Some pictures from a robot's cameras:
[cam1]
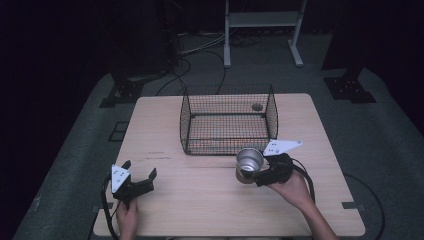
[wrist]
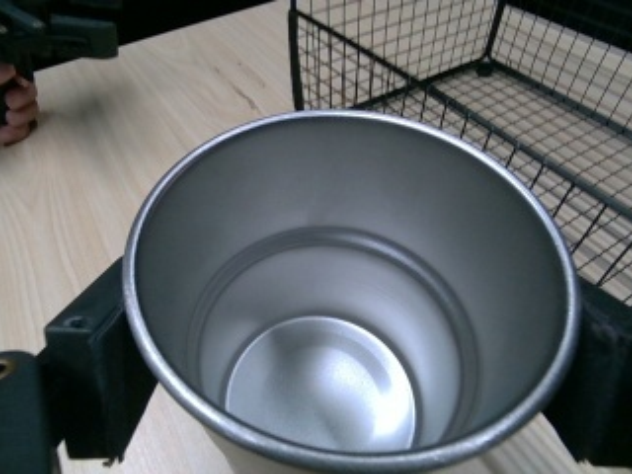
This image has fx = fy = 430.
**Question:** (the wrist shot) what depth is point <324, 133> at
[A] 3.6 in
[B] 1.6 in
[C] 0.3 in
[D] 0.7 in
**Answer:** A

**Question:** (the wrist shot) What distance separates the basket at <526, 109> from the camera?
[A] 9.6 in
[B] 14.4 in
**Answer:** B

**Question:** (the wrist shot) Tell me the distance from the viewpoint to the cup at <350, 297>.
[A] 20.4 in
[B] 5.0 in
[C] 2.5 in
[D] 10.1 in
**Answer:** B

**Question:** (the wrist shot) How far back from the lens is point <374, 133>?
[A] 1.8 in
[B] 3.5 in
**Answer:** B

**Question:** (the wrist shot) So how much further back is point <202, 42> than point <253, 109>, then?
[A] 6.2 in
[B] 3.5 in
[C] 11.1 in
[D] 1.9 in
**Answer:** B

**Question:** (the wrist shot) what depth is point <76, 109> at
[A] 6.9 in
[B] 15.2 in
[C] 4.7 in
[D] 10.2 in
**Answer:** B

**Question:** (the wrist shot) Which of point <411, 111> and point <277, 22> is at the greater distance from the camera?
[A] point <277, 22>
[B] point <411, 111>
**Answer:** A

